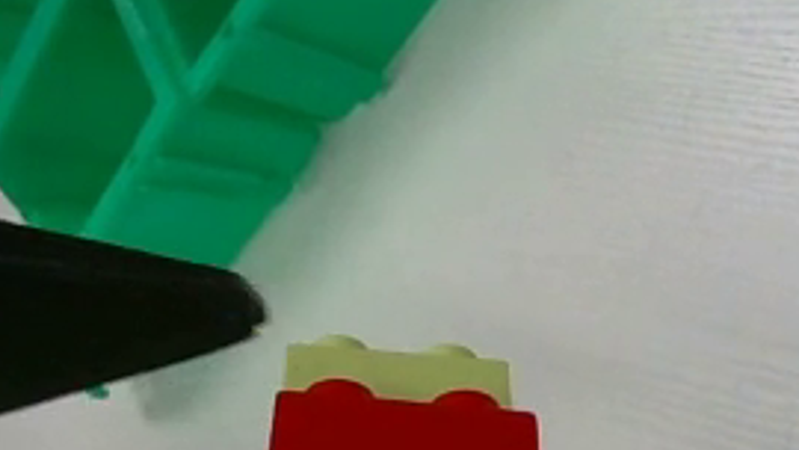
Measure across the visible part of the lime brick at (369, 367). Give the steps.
True size ≈ 3.2 cm
Opposite edges: (284, 360), (511, 379)
Size in pixels = √((511 - 284)² + (379 - 360)²) = 228 px
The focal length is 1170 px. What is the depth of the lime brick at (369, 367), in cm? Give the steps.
Distance = focal length · true size / size in pixels = 1170 · 3.2 / 228 = 16.4 cm
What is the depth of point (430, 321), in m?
0.44
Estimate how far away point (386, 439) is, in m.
0.14
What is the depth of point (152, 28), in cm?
45.7
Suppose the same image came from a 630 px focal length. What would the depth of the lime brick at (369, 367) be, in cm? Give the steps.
Distance = focal length · true size / size in pixels = 630 · 3.2 / 228 = 8.8 cm
